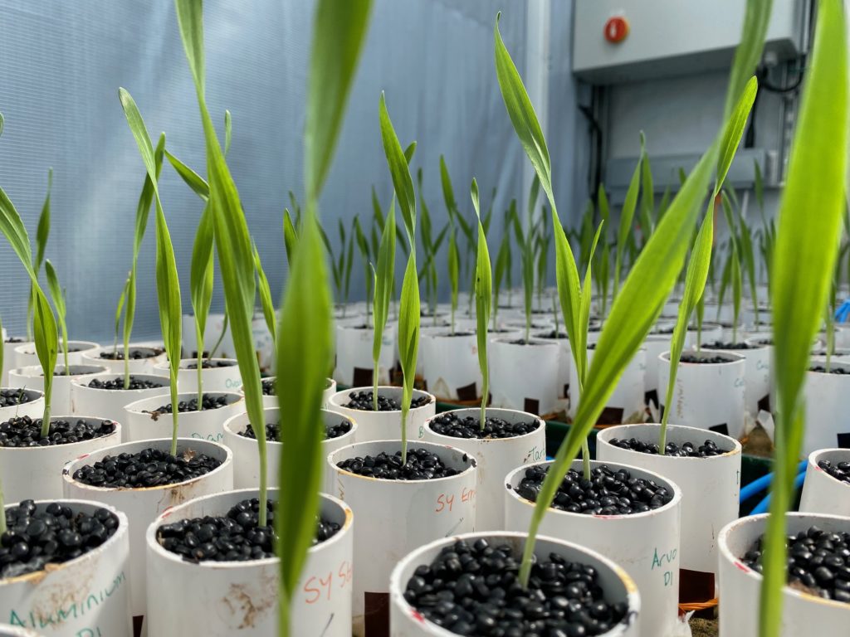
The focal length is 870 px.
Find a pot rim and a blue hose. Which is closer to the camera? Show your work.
Pot rim: at (240, 564), depth ≈ 19.6 cm
Blue hose: at (764, 483), depth ≈ 33.6 cm
Depths: 19.6 < 33.6
Closer: pot rim
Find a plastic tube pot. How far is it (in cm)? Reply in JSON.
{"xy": [148, 496], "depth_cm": 23.9}
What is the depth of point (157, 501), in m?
0.240
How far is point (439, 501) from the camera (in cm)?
24.6
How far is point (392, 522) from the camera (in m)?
0.244
